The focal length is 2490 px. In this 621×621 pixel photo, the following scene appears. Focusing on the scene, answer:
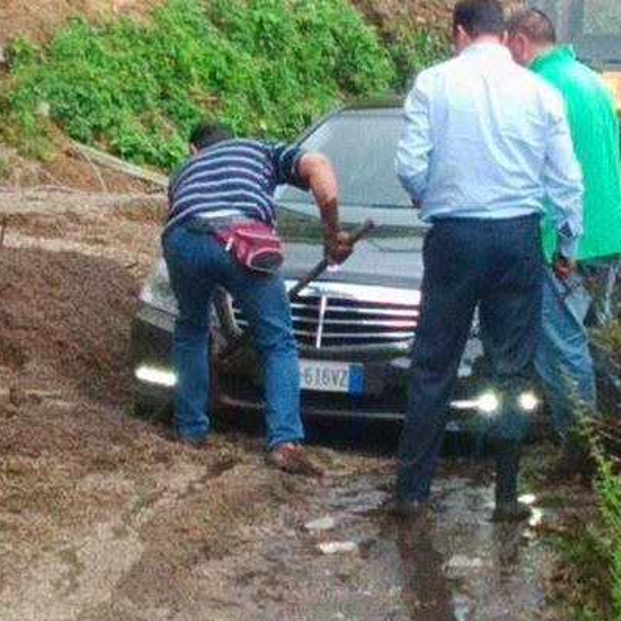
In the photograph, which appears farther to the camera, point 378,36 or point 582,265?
point 378,36

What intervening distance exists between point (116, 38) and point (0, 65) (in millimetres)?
1735

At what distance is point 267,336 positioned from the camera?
1080 centimetres

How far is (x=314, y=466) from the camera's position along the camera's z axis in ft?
34.7

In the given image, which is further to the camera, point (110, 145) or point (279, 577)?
point (110, 145)

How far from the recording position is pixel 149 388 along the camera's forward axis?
11.4 metres

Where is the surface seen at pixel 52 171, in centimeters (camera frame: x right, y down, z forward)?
(-201, -108, 1945)

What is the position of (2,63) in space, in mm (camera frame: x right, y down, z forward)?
(-2550, -2043, 20612)

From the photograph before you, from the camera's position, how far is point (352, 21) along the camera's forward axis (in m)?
25.1

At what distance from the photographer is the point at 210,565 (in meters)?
8.76

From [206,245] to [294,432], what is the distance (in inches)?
35.1

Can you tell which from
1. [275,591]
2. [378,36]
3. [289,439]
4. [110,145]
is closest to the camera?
[275,591]

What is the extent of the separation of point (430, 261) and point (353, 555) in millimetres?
1220

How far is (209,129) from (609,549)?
4.06 meters

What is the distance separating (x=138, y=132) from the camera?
68.9 feet

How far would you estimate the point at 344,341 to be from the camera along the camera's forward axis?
11.3 m

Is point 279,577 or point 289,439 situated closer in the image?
point 279,577

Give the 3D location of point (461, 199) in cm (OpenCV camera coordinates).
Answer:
(57, -42, 942)

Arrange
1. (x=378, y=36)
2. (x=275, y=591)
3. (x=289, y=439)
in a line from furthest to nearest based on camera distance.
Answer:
(x=378, y=36)
(x=289, y=439)
(x=275, y=591)

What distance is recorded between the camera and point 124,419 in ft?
36.8

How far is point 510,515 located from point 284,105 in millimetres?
13813

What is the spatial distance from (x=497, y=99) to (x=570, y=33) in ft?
34.5

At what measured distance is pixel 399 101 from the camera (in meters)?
13.9
